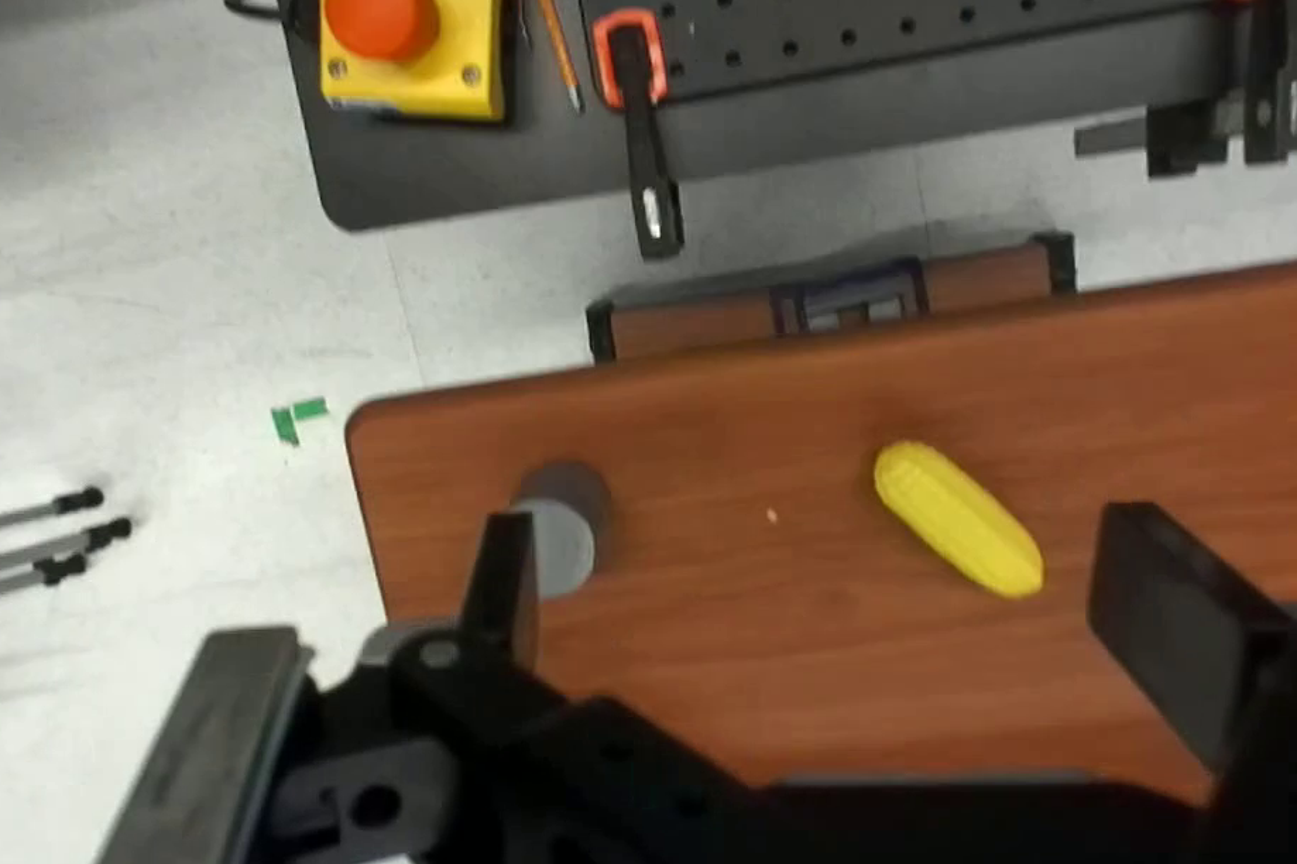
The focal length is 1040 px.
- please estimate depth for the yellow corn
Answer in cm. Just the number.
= 42.8
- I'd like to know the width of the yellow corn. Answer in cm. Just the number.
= 3.3
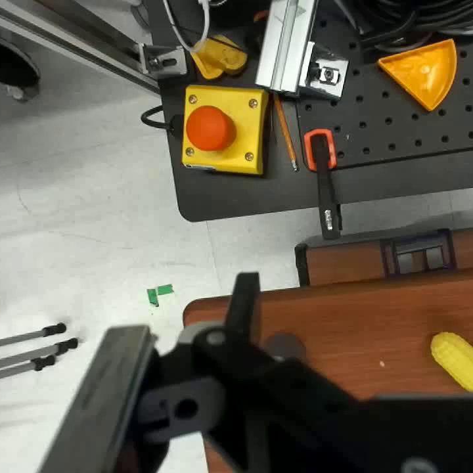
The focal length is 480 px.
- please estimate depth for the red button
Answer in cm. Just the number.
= 43.0
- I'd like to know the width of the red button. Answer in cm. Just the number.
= 4.2
